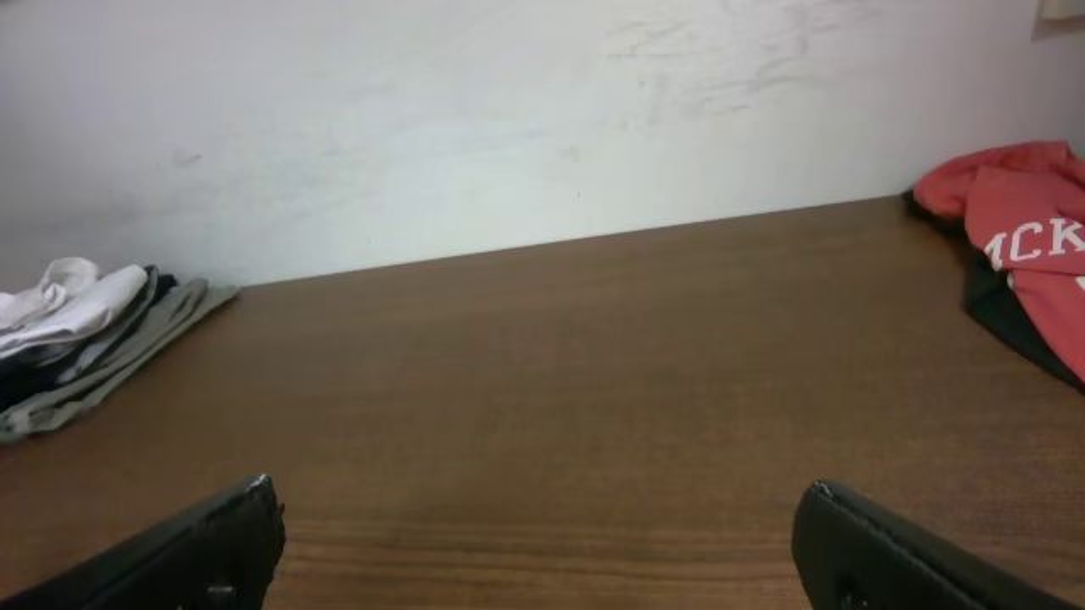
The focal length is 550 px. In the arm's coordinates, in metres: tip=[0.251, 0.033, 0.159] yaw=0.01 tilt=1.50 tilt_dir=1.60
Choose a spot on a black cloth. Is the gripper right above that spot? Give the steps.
Black cloth: at (992, 305)
Where the gripper would land: below the picture
Gap right in the picture ≈ 0.279 m
Gap up in the picture ≈ 0.260 m
Picture right, in the arm's axes = (cos(yaw), sin(yaw)) = (cos(0.01), sin(0.01)) = (1.000, 0.010)
Picture up, in the arm's axes = (-sin(yaw), cos(yaw)) = (-0.010, 1.000)
Move = gap right * picture right + gap up * picture up = 0.279 * (1.000, 0.010) + 0.260 * (-0.010, 1.000) = (0.276, 0.263) m
New position = tip + move = (0.251, 0.033) + (0.276, 0.263) = (0.527, 0.296) m
Length of the move = sqrt(0.276^2 + 0.263^2) = 0.381 m
Lined up (within 0.02 m)? 0.381 >= 0.02, so no
